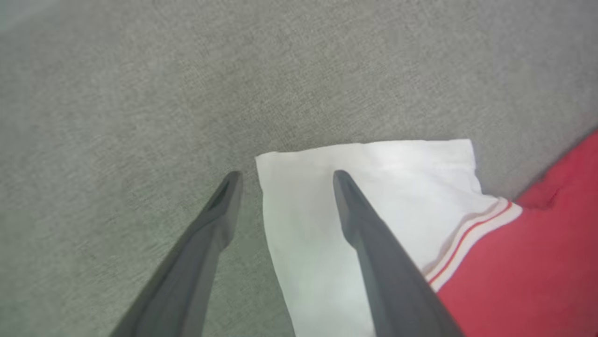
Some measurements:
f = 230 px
The z-distance from the camera to the white sleeve located at (x=373, y=186) is 14.6 cm.
The spot at (x=491, y=121) lies at roughly 16.4 cm from the camera.
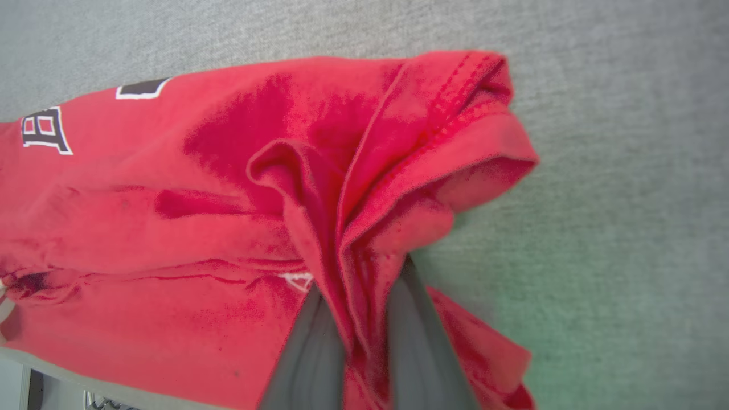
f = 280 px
The z-distance from the camera to the spot at (x=119, y=52) is 14.0 cm.
The spot at (x=549, y=246) lies at roughly 8.1 cm from the camera.
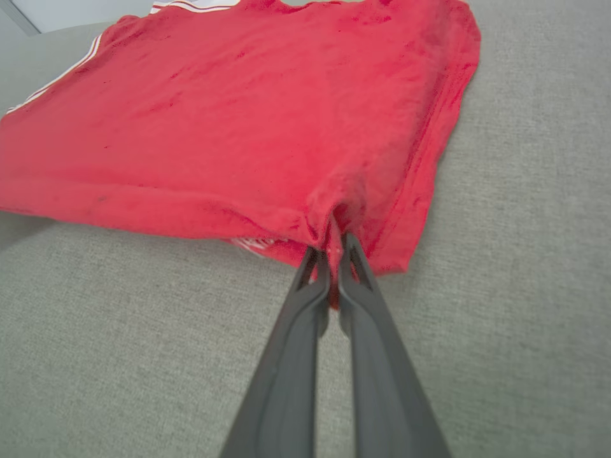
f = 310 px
The z-distance from the camera to the spot at (x=18, y=291) is 22.8 cm.
The red cloth located at (x=229, y=127) lies at roughly 23.7 cm from the camera.
